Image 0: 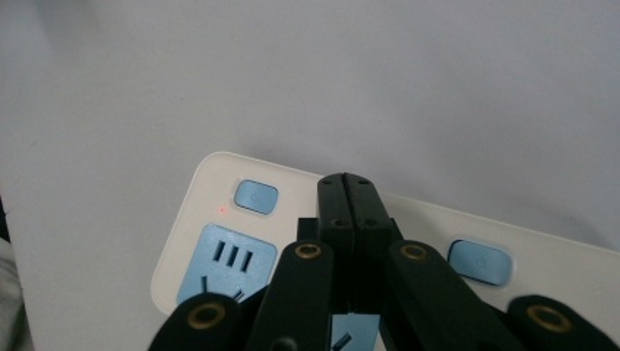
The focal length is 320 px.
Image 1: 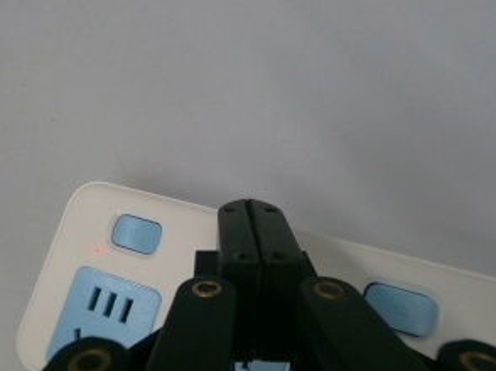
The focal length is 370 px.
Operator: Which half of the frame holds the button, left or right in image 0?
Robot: right
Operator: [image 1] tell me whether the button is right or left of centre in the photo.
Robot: left
